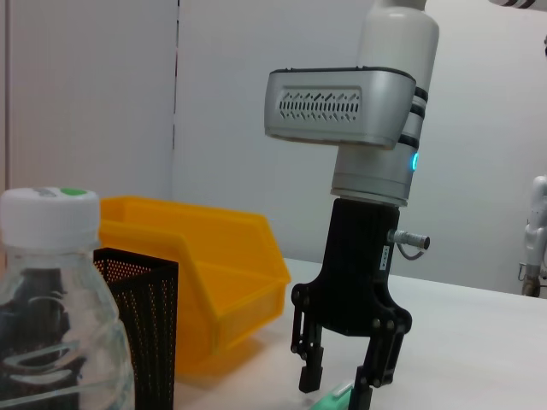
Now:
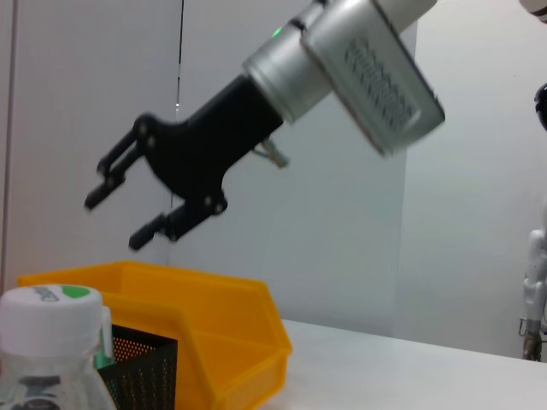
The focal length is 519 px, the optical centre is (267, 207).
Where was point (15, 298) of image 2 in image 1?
[15, 194]
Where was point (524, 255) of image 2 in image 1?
[527, 202]
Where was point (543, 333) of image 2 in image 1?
[542, 278]
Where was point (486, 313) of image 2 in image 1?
[487, 259]
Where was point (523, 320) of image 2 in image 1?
[523, 265]
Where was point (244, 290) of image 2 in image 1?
[244, 223]
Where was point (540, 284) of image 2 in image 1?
[541, 229]
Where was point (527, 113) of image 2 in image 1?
[537, 56]
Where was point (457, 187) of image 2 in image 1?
[463, 133]
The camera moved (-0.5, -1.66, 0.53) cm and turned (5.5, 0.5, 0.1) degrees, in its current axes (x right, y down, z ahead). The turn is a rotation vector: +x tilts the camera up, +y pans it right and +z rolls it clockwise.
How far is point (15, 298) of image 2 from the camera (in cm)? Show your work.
In image 1: (15, 194)
Lens distortion: small
Corrected for the turn = (15, 194) rotated by (-5.5, -0.5, -0.1) degrees = (9, 244)
Parallax in y = 244 - 298 = -54 px
Pixels from centre = 244 - 207 = 37 px
Depth = (focal length * move down - pixels from centre * move ahead) / parallax = (519 * (-1.66) - 37 * 0.53) / (-54) = (-861.54 - 19.61) / (-54) = -881.15 / (-54) = 16.3 cm
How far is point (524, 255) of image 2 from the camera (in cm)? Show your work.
In image 1: (527, 202)
Lens distortion: small
Corrected for the turn = (527, 202) rotated by (-5.5, -0.5, -0.1) degrees = (522, 251)
Parallax in y = 251 - 255 = -4 px, too small to triangulate
Depth by eye: about 236.3 cm
